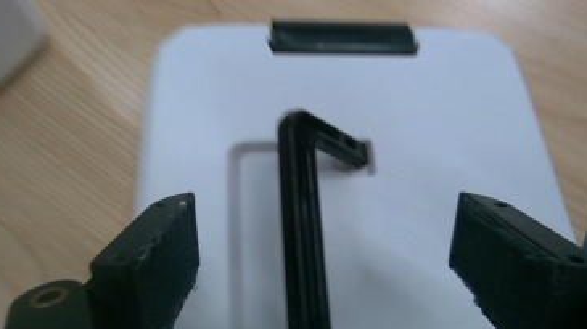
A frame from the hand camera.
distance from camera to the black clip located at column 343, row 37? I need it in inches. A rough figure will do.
I'd estimate 7 in.

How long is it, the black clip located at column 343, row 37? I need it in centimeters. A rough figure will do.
around 8 cm

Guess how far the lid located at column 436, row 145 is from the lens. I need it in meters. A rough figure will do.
Close to 0.18 m.

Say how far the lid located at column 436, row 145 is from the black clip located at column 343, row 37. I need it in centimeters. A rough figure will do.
Straight line: 7 cm.

